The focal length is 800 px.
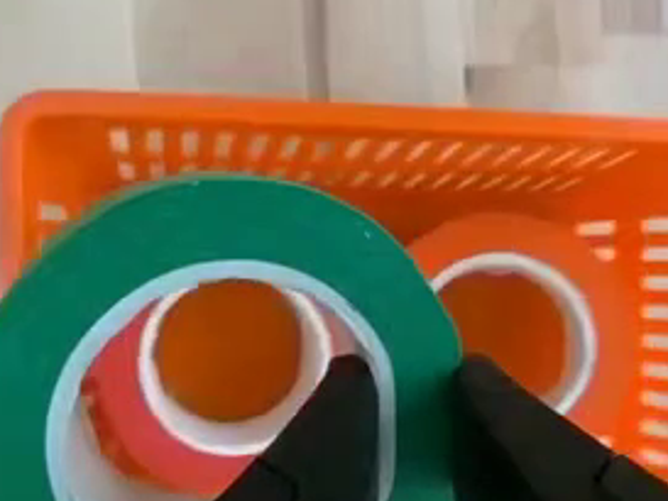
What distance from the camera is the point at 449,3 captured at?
8.60 inches

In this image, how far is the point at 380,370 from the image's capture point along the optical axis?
10.0 centimetres

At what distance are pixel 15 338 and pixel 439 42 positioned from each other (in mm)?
155

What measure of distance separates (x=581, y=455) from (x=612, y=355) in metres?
0.118

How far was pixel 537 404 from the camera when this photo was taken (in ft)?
0.286

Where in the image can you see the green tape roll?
(214, 397)

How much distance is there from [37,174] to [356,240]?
0.252ft

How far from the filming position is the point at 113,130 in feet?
0.500

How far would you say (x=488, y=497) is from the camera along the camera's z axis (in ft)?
0.277

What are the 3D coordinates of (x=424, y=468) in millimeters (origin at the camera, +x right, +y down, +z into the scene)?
(12, 28, 100)

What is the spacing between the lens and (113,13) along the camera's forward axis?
20.1 centimetres

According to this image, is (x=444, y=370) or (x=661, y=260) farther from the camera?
(x=661, y=260)

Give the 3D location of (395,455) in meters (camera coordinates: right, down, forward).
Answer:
(0.008, 0.026, 0.100)

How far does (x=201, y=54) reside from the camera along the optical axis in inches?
8.06

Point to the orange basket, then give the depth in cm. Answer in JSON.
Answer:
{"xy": [356, 138], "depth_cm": 16.1}

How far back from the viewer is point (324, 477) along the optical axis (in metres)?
0.071

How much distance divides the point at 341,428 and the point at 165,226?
0.033m

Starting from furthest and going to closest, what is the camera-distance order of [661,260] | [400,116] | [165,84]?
1. [165,84]
2. [661,260]
3. [400,116]

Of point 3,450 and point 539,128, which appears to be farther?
point 539,128
